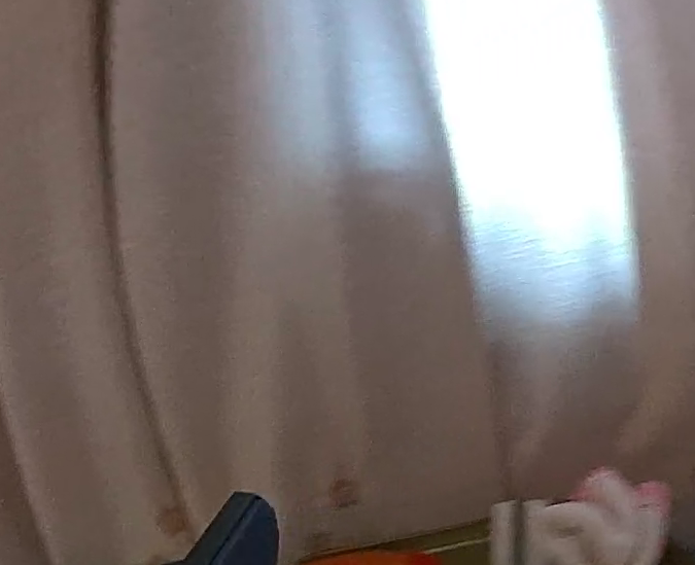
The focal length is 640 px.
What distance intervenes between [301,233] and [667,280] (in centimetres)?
20.3

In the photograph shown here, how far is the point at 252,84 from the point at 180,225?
0.085m

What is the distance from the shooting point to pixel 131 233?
347 millimetres

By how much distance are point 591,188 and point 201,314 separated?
0.227m

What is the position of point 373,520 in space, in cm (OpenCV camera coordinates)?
(1.1, 13.7, 35.1)

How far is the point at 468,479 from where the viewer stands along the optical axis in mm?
346

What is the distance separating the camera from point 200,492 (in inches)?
14.22

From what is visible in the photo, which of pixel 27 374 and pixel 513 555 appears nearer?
pixel 513 555

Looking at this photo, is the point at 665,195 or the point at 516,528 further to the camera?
the point at 665,195

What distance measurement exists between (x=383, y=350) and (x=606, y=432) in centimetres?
14.1

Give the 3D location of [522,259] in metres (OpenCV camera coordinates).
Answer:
(0.094, -0.013, 0.333)

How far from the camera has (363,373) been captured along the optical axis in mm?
337

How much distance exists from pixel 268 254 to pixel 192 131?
82 millimetres

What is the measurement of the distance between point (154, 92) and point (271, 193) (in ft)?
0.309

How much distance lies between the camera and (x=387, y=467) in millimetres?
345

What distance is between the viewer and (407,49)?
1.069 ft

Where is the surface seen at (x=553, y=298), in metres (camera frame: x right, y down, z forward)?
(0.112, 0.009, 0.333)

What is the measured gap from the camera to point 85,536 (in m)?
0.357

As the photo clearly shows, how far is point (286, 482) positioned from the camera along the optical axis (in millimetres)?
349

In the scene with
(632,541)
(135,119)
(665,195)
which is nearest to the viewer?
(632,541)

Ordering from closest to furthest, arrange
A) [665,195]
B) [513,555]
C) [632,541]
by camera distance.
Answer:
[632,541]
[513,555]
[665,195]

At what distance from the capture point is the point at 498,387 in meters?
0.339

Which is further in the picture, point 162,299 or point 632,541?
point 162,299
